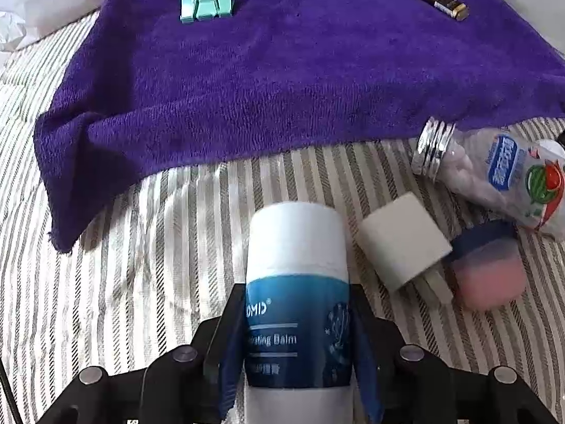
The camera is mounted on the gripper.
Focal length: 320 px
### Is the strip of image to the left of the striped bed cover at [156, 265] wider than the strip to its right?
no

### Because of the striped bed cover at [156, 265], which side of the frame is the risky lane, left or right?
left

